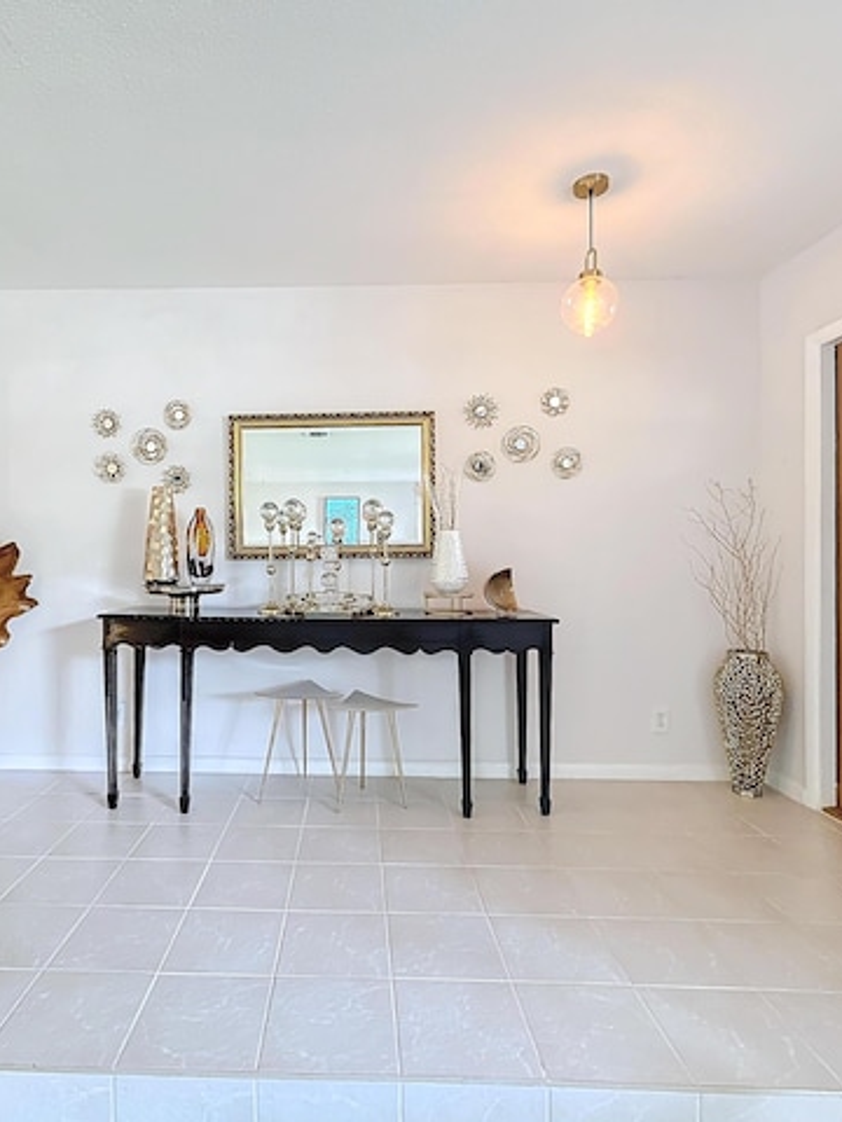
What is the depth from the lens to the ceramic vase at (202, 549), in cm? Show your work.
Opposite edges: (200, 506), (200, 583)
Actual span parallel to the image plane ≈ 34.5 cm
Apparent span = 583 − 506 = 77 px
Focal length ≈ 690 px
Distance from the camera = focal length × actual span ÷ apparent span = 690 × 34.5 ÷ 77 = 309.2 cm
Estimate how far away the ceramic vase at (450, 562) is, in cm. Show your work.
Opposite edges: (453, 529), (448, 594)
Actual span parallel to the image plane ≈ 29.1 cm
Apparent span = √((453 − 448)² + (594 − 529)²) = 65 px
Distance from the camera = focal length × actual span ÷ apparent span = 690 × 29.1 ÷ 65 = 308.9 cm
